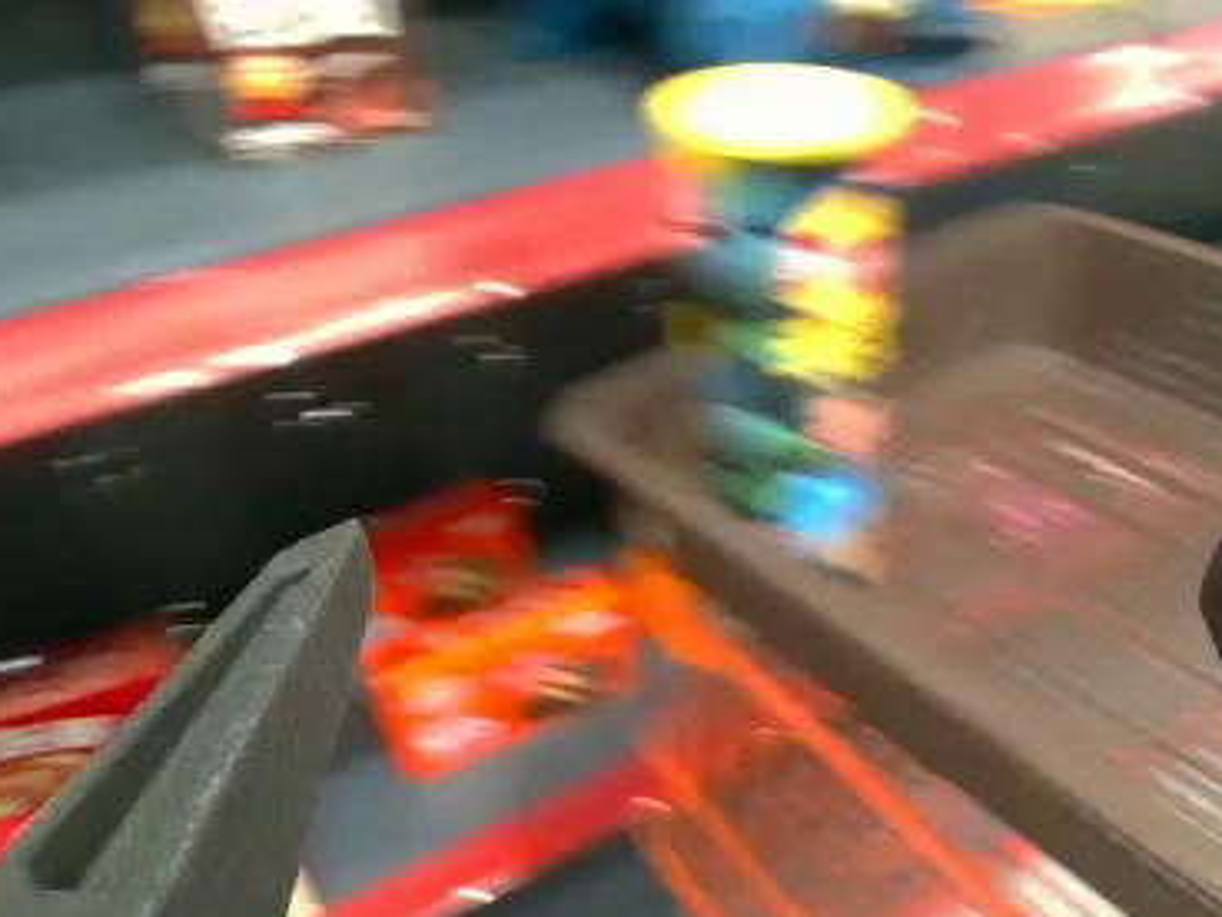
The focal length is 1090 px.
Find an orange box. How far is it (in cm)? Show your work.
Pixel: (476, 679)
Opposite edges: (486, 612), (531, 734)
Size in pixels = sqrt((531 - 486)^2 + (734 - 612)^2) = 130 px
Actual size: about 8.7 cm
Depth = focal length * actual size / size in pixels = 1090 * 8.7 / 130 = 72.9 cm
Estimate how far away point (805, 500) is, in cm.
46.3
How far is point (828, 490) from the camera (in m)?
0.462
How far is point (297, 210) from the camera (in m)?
0.429
